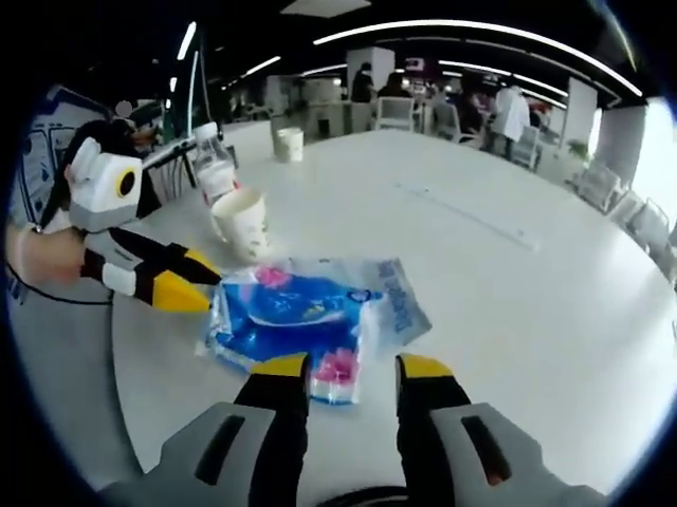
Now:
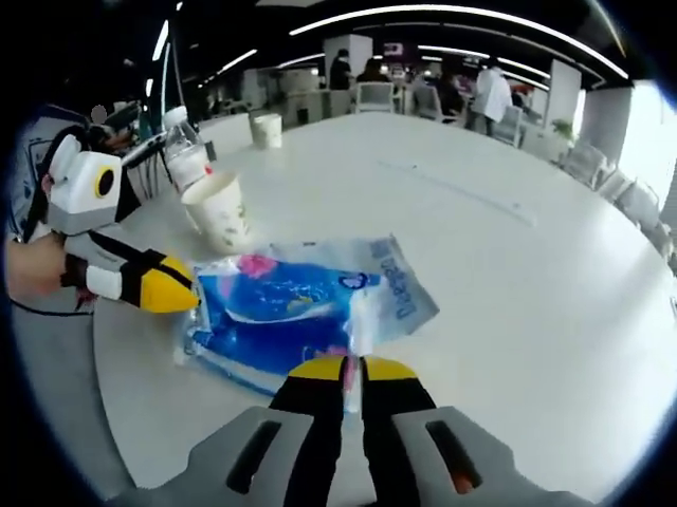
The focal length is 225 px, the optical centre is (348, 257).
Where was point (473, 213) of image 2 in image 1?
[477, 239]
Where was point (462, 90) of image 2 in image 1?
[482, 108]
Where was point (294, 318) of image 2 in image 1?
[310, 322]
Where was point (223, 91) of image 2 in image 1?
[246, 95]
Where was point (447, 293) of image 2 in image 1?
[443, 312]
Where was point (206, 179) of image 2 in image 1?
[234, 193]
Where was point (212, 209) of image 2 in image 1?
[239, 223]
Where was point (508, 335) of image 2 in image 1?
[495, 353]
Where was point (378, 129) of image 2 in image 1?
[395, 148]
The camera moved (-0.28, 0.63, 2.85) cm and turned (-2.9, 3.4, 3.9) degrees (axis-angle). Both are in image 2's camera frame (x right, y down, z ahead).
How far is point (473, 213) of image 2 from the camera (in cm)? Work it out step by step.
In image 1: (477, 239)
Lens distortion: too large to triangulate
Estimated depth ≈ 27.3 cm
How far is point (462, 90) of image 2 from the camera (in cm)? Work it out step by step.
In image 1: (482, 108)
Lens distortion: too large to triangulate
Estimated depth ≈ 178.8 cm
